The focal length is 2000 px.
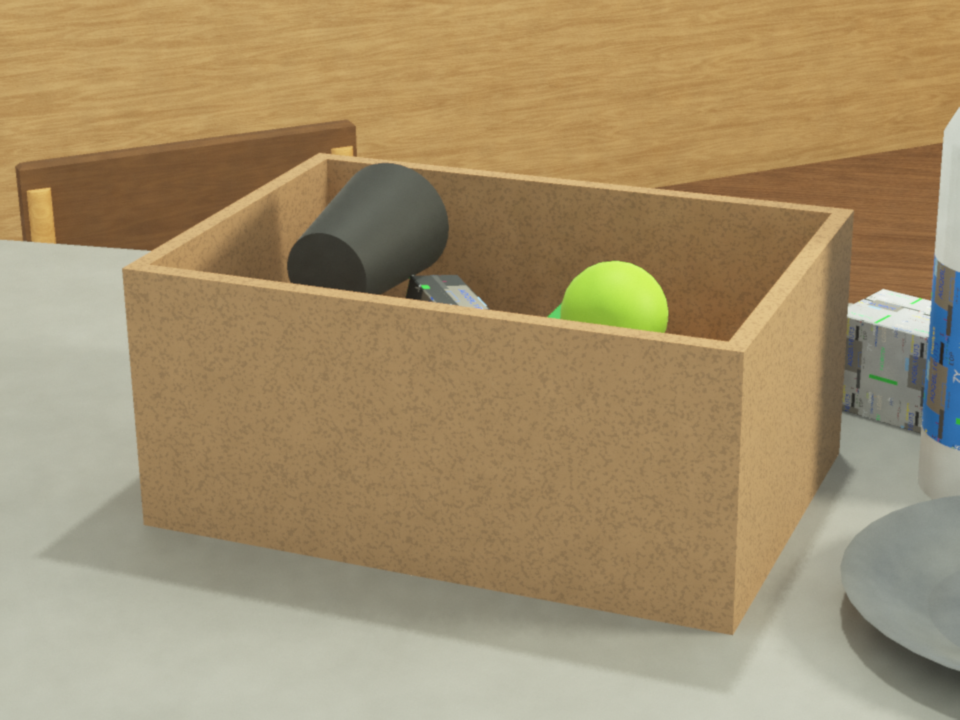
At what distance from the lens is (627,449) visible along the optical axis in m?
1.098

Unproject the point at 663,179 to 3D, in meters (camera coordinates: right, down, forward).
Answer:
(0.466, -0.458, 5.078)

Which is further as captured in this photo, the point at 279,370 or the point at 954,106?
the point at 954,106

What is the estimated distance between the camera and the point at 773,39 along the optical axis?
507.7 centimetres

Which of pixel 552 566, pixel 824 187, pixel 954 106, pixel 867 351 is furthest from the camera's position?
pixel 954 106

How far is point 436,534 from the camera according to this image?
1.167 metres

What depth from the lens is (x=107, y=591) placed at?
1171 millimetres

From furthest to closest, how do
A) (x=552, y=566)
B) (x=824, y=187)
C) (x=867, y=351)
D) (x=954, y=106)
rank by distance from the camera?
(x=954, y=106)
(x=824, y=187)
(x=867, y=351)
(x=552, y=566)

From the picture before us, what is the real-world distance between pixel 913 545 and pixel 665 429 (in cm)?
19.6

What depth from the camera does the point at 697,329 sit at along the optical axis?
4.369ft

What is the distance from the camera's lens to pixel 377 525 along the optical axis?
1181mm

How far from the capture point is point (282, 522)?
1.208m

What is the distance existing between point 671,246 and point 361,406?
0.273m

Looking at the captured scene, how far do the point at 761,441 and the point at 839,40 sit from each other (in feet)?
13.817

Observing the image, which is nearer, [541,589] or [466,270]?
[541,589]

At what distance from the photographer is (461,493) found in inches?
45.30

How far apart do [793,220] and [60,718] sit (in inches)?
21.82

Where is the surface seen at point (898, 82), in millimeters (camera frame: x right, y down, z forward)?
(1107, -734, 5290)

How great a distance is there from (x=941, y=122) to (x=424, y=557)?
447.4 centimetres

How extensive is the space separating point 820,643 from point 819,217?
29.9 centimetres

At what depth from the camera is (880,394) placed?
1.375 m

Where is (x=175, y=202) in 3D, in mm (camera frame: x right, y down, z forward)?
(-368, -190, 2417)

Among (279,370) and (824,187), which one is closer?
(279,370)
